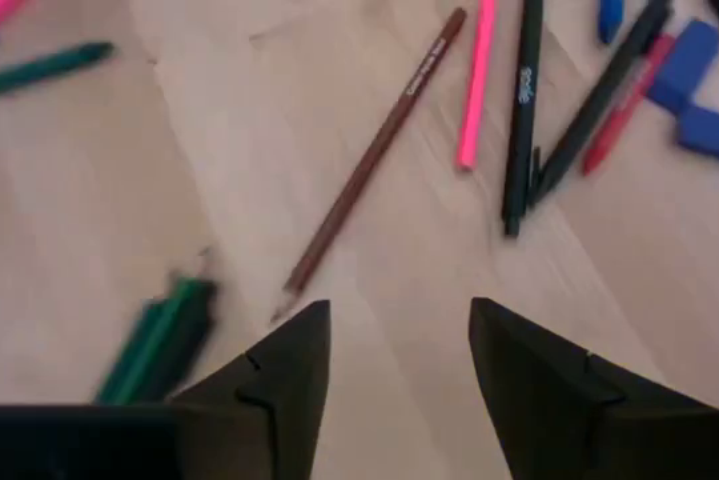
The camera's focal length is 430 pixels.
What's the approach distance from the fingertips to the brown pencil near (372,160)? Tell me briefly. Approximately 9.5 centimeters.
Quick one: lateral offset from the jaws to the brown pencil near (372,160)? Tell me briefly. From here, 0.5 centimeters to the left.
